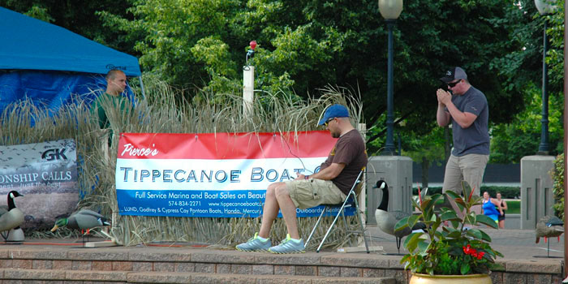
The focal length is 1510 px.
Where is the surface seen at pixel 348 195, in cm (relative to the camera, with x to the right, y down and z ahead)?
(64, 52, 1491)

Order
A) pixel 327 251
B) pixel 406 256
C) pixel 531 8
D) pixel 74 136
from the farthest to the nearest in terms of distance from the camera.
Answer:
pixel 531 8 → pixel 74 136 → pixel 327 251 → pixel 406 256

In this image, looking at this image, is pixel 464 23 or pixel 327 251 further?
pixel 464 23

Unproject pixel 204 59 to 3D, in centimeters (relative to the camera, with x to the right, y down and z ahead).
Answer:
(-192, -200, 3684)

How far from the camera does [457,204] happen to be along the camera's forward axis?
12.6 metres

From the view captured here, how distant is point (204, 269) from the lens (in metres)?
14.5

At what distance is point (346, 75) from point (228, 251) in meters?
28.5

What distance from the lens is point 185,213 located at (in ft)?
54.4

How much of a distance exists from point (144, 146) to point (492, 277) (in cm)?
558

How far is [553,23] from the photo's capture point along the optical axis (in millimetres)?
29578

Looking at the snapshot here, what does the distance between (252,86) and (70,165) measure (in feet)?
8.23

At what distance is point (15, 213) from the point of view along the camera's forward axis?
16.7 metres

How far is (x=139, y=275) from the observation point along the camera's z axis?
46.8 ft

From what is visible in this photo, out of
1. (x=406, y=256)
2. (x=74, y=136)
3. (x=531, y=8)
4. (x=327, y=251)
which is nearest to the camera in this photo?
(x=406, y=256)

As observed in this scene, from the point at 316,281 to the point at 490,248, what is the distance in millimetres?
1802

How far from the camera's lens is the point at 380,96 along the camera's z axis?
44281 mm

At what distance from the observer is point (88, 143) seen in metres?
18.8

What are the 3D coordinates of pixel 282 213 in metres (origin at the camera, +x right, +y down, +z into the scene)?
(-0.01, 0.69, 14.81)

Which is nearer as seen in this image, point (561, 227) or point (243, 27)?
point (561, 227)

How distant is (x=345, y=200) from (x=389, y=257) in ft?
4.32

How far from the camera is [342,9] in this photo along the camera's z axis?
39125 millimetres

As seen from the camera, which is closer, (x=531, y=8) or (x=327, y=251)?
(x=327, y=251)

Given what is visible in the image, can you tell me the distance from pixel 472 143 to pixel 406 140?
202 ft
